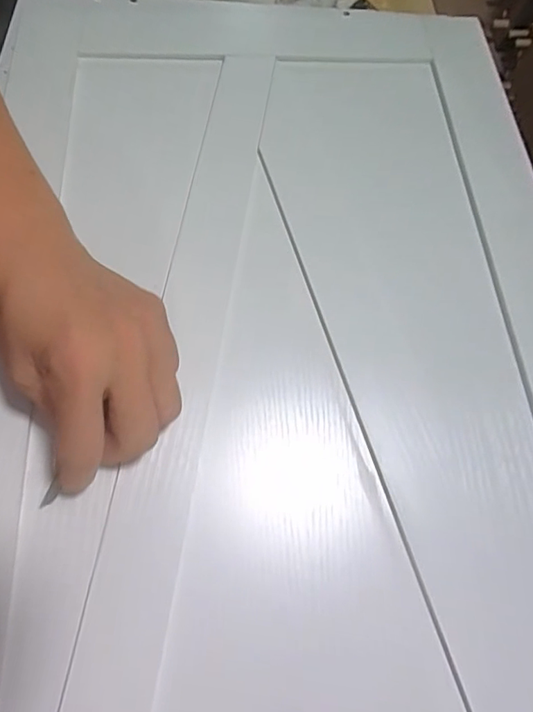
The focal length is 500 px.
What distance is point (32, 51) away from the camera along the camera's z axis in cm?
36.3

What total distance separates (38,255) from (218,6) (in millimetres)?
321

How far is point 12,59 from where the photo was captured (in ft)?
1.205

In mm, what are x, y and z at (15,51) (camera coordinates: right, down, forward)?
(-210, -253, 365)

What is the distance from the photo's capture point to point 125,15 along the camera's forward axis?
38.4 cm

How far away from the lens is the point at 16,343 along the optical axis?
215 mm

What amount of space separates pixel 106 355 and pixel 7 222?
0.285ft

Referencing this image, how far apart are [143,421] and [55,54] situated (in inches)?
12.64

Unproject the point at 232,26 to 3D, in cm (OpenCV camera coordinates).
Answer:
(-3.0, -28.1, 39.2)

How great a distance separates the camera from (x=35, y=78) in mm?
369

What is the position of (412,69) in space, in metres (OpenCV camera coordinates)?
(0.117, -0.237, 0.401)

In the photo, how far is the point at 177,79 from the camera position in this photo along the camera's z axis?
0.360m

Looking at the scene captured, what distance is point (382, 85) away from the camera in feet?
1.341

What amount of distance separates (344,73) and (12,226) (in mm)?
307

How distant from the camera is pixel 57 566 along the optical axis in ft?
0.850

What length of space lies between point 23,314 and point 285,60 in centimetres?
30.6

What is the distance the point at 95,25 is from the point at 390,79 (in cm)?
24.9

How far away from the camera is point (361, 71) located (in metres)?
0.398
